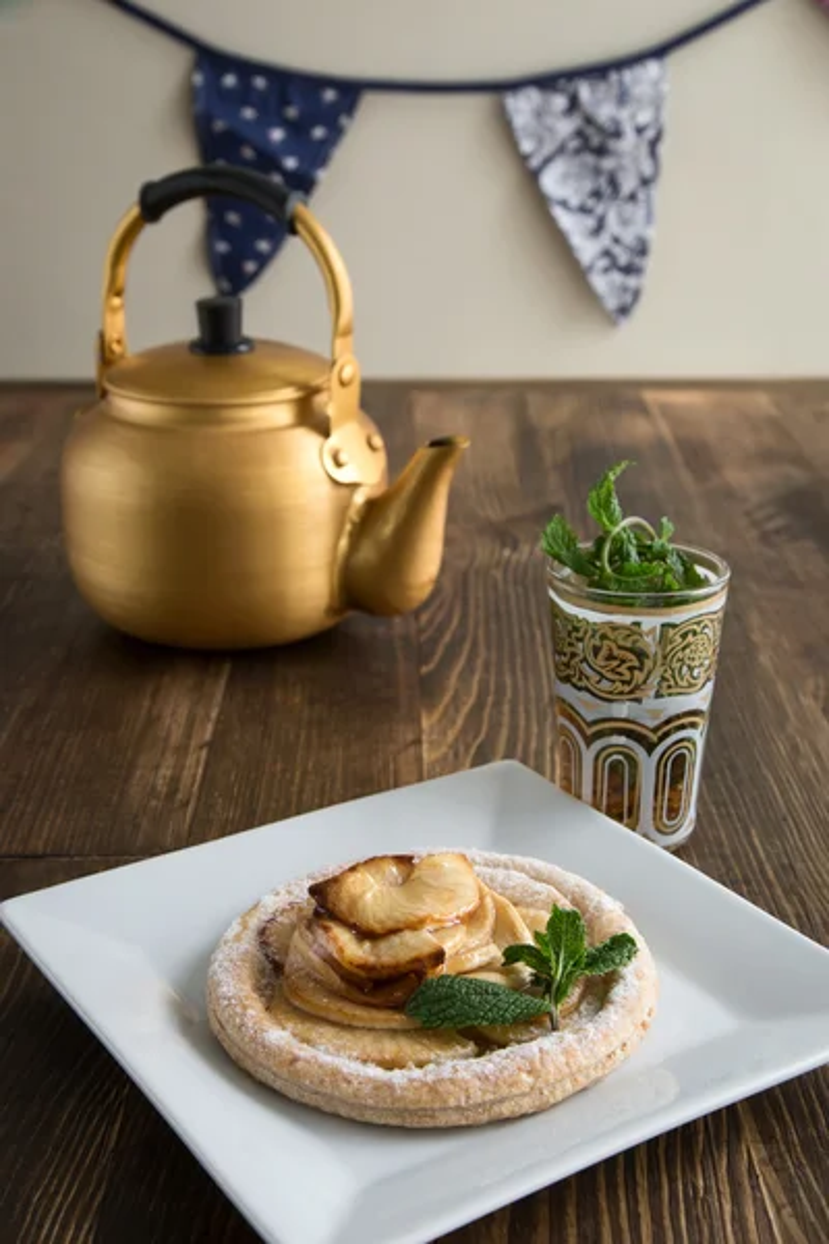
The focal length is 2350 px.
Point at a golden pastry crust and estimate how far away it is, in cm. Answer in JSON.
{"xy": [452, 1066], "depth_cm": 65.7}
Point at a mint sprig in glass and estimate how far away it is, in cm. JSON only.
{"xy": [633, 660], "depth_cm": 80.3}
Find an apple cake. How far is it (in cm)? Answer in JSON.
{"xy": [374, 967], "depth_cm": 67.5}
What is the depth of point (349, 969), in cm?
67.4
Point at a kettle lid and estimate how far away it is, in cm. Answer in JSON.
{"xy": [218, 365], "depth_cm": 98.5}
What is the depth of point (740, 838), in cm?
83.2
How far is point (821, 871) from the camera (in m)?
0.81
